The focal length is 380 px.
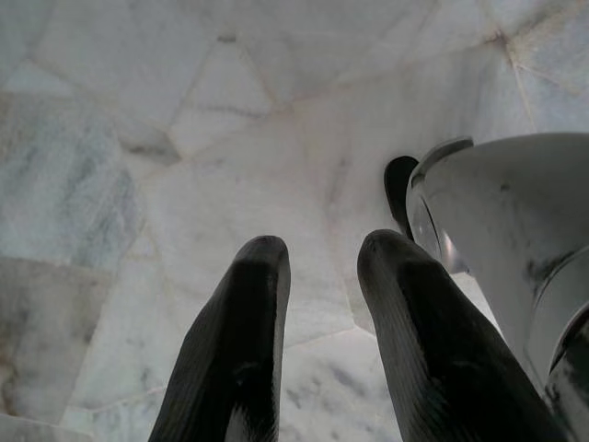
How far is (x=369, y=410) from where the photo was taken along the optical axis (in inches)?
26.73

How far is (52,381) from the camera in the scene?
768 mm

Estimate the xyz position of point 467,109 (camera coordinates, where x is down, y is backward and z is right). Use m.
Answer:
(-0.185, -0.616, 0.280)

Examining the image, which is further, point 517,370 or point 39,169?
point 39,169

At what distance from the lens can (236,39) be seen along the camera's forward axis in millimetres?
652

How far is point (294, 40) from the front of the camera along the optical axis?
25.21 inches

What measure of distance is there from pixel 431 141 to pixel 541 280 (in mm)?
548

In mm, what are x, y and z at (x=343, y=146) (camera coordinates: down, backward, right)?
(-127, -646, 79)

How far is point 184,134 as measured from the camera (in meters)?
0.680

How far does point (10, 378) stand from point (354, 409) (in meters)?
0.719

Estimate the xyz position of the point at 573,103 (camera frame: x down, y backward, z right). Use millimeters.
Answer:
(-189, -598, 445)

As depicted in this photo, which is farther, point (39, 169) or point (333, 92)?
point (39, 169)

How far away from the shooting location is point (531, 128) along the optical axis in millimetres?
607

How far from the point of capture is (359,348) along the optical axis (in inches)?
26.52

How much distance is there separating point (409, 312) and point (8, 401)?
1029 millimetres

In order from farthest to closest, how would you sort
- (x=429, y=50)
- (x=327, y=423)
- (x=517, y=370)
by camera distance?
(x=327, y=423) > (x=429, y=50) > (x=517, y=370)

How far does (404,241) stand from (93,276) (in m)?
0.779

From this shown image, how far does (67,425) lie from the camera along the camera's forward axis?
0.771m

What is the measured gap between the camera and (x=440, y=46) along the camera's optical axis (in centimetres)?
61.5

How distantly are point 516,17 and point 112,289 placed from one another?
2.838ft

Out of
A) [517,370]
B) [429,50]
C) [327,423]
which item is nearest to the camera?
[517,370]

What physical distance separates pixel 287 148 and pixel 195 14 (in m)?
0.290

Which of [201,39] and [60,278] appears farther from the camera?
[60,278]
